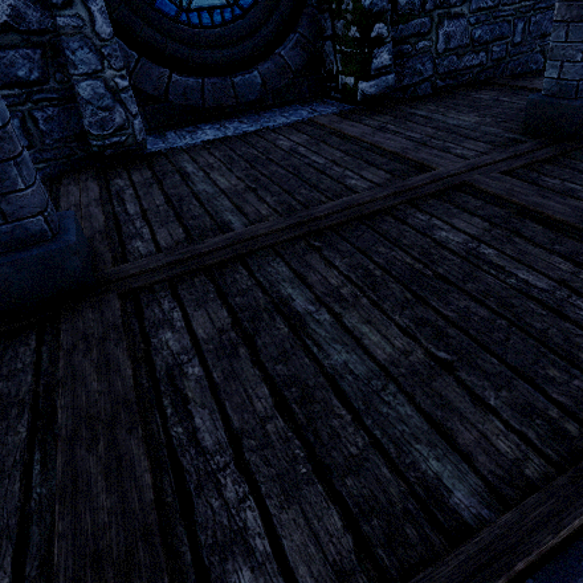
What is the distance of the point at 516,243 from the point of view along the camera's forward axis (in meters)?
2.52

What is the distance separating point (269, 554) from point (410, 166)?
3347 mm

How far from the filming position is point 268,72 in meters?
5.94

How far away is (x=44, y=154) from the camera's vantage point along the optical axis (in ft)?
15.4

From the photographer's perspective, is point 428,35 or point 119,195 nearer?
point 119,195

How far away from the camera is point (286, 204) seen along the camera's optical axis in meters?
3.41

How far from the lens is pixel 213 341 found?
2180 mm

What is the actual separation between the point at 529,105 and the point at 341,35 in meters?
2.76

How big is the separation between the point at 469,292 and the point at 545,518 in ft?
3.94

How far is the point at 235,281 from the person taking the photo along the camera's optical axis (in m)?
2.61

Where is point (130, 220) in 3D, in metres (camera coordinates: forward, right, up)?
(3.55, -1.30, 0.59)

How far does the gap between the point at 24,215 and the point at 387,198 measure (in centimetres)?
236

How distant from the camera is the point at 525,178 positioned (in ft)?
10.8

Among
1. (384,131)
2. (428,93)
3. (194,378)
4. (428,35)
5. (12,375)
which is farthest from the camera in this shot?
(428,93)

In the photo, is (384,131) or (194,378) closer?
(194,378)

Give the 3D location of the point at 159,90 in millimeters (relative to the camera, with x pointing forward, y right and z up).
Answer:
(5545, -1690, 2622)

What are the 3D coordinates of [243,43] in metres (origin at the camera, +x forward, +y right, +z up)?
(5.82, -0.65, 3.47)

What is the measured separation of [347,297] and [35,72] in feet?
13.5

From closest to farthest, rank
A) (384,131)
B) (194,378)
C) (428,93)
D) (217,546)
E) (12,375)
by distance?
(217,546) → (194,378) → (12,375) → (384,131) → (428,93)

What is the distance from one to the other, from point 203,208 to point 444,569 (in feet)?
9.91

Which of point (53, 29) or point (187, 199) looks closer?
point (187, 199)

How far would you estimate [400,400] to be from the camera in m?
1.70

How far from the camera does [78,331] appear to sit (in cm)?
235
